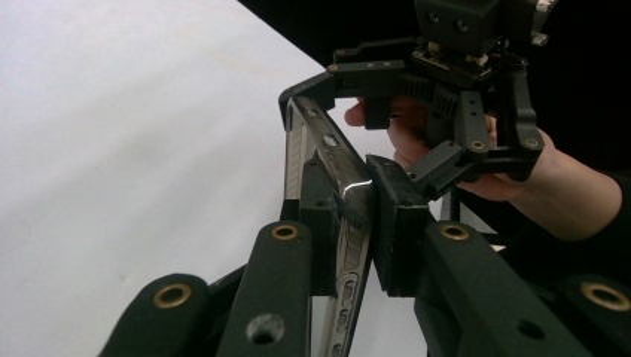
In this image, the depth of point (365,60) is roughly 21.9 cm.
Point (466,81) sits 17.3 cm from the camera.
Of point (240,173) and point (247,31), the one nearer the lens is point (240,173).
From where the picture was taken, point (61,305) is about 18.7 cm away.
